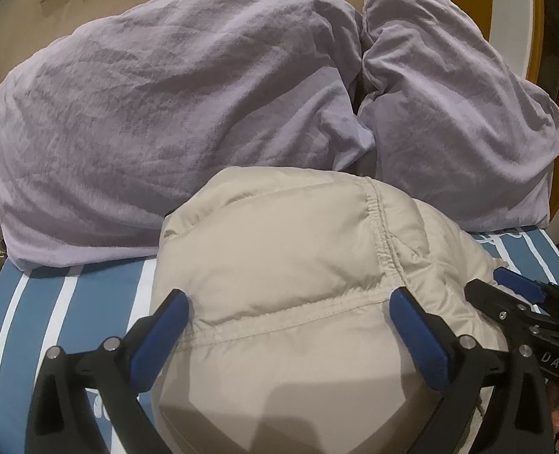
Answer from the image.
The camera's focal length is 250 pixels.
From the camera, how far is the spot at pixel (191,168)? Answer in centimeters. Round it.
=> 22 centimeters
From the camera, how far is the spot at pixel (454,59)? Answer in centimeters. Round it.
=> 18 centimeters
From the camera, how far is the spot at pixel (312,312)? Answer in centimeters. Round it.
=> 11 centimeters
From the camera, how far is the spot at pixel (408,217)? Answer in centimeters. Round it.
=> 13 centimeters
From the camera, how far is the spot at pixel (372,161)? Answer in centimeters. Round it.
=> 27 centimeters
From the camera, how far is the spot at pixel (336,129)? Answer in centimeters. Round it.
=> 25 centimeters
